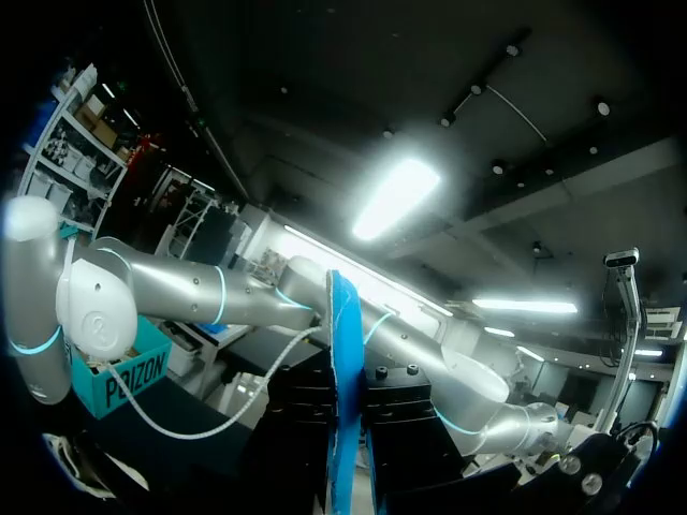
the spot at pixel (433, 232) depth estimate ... 3.610 meters
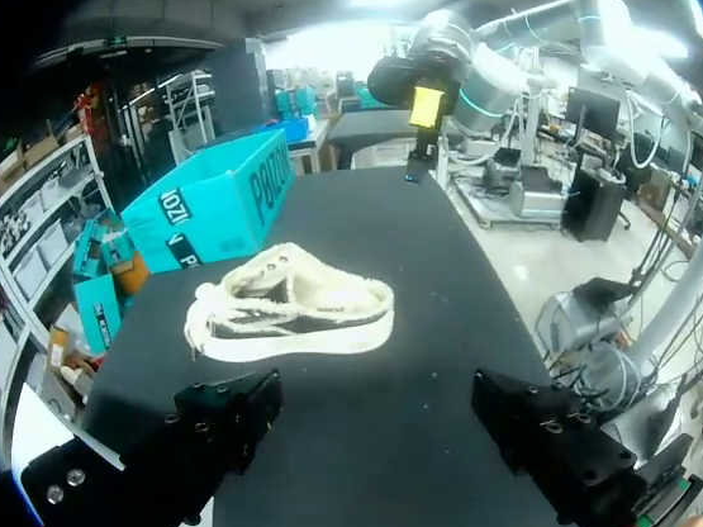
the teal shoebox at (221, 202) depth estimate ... 0.390 meters
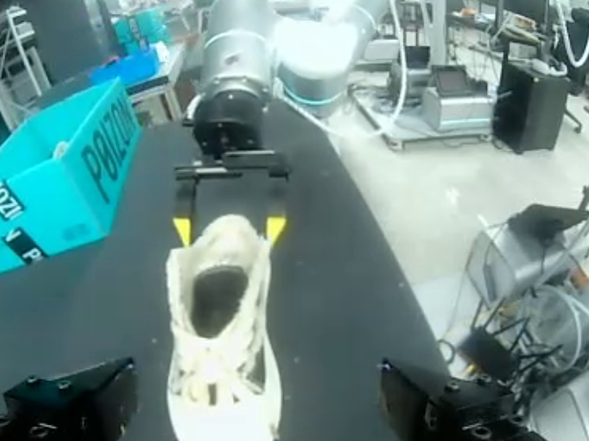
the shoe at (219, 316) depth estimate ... 0.258 meters
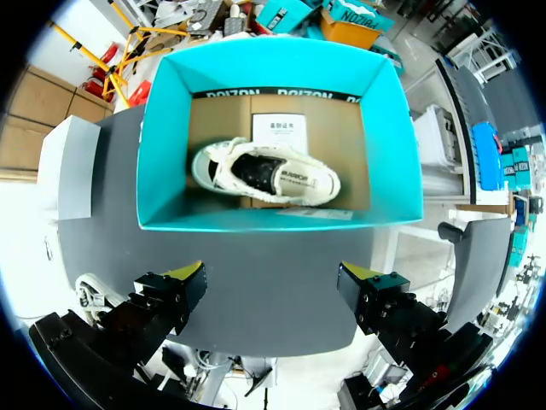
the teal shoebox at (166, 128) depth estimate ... 0.253 meters
